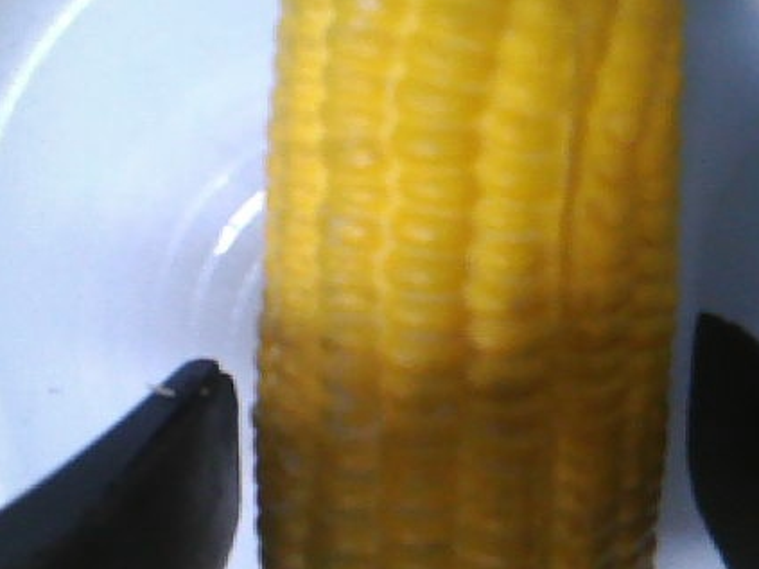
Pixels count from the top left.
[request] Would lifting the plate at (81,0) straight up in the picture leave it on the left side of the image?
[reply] yes
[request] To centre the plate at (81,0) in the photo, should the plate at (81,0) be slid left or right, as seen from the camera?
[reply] right
